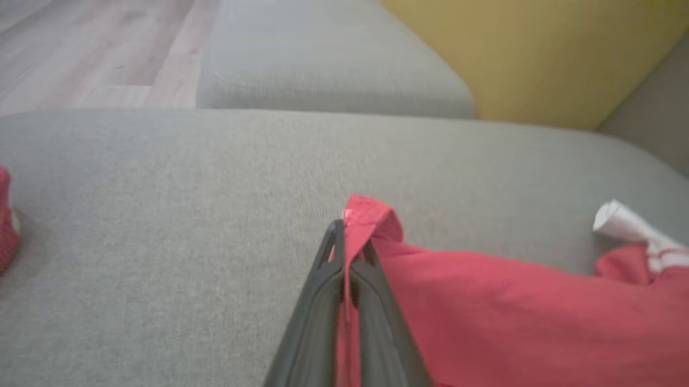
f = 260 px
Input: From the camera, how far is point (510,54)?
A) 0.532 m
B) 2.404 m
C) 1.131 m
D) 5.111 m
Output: A)
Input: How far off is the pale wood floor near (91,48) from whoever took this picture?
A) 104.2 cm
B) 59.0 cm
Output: A)
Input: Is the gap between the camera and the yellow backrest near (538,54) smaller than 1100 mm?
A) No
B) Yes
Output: B)
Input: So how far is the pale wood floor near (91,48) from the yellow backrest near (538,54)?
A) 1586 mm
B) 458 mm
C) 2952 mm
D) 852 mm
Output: A)
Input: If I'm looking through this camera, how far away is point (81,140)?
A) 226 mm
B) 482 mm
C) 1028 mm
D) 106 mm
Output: A)
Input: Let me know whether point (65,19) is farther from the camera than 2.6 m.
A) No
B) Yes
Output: A)
